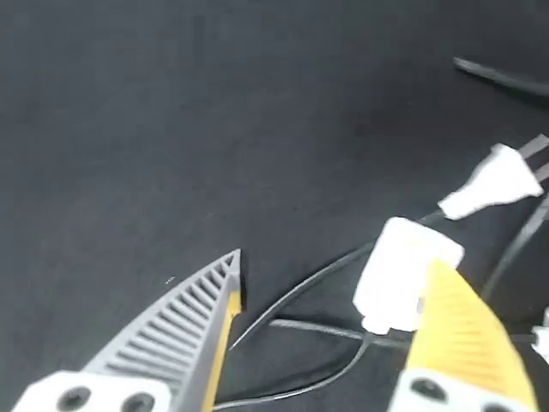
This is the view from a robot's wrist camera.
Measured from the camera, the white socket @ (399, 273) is 18.2 cm away.
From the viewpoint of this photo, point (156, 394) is 7.2 cm away.
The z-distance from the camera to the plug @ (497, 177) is 17.2 cm.
